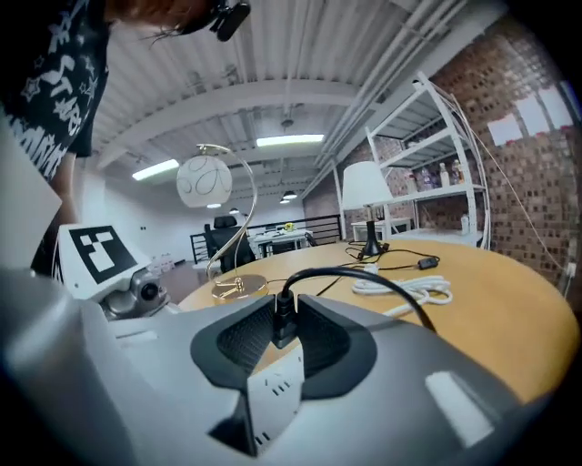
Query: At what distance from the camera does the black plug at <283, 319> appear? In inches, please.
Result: 3.8 inches
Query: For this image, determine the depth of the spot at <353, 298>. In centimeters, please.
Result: 24.2 centimeters
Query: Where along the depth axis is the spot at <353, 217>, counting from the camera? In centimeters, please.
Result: 307.1 centimeters
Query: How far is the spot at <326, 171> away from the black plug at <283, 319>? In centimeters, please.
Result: 433.4 centimeters
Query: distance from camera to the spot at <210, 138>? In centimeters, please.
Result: 226.6 centimeters
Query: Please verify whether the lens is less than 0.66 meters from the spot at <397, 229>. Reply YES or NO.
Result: NO
